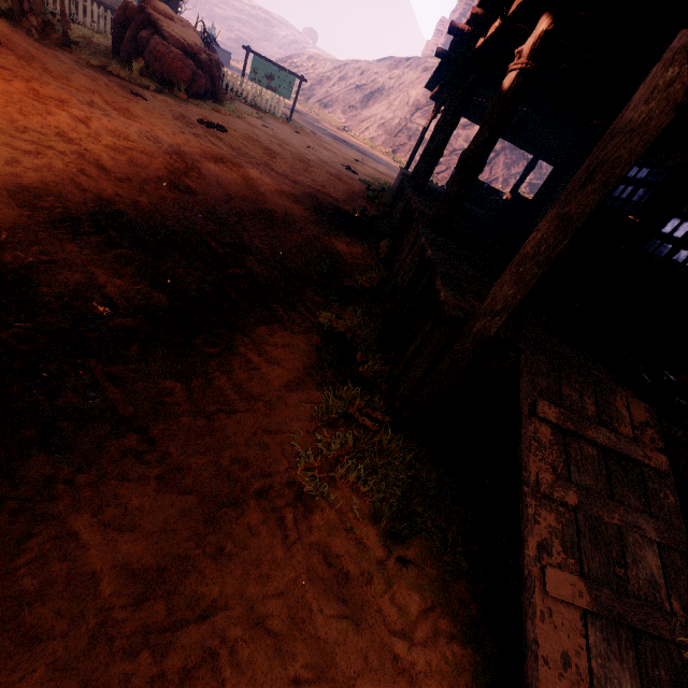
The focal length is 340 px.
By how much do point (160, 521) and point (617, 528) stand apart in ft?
7.42

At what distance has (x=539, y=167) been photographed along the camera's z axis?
1629 inches

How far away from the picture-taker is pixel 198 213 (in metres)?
4.30

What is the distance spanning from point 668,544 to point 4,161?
597 centimetres

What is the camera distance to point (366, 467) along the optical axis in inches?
83.8

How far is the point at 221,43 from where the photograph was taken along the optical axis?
72875mm

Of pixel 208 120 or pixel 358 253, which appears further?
pixel 208 120

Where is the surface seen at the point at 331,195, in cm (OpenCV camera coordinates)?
(-31, -371, 856)

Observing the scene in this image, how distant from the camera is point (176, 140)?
661 centimetres

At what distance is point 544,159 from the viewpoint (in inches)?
528

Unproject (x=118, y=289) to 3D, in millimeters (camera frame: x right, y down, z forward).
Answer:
(-1685, -406, 2574)

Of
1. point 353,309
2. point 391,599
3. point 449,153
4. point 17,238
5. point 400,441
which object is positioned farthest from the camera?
point 449,153

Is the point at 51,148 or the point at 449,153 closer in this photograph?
the point at 51,148

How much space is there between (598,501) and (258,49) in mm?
103530

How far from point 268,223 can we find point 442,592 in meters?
4.73

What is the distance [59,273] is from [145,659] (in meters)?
2.45

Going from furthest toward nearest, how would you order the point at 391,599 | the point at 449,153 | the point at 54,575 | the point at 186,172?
the point at 449,153 → the point at 186,172 → the point at 391,599 → the point at 54,575

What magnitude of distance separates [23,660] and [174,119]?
380 inches

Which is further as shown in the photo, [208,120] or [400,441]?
[208,120]

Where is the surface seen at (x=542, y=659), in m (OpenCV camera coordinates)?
(0.79, 1.26, 1.37)

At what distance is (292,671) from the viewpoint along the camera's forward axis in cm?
128

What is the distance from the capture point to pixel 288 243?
187 inches

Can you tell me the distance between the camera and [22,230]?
264 cm
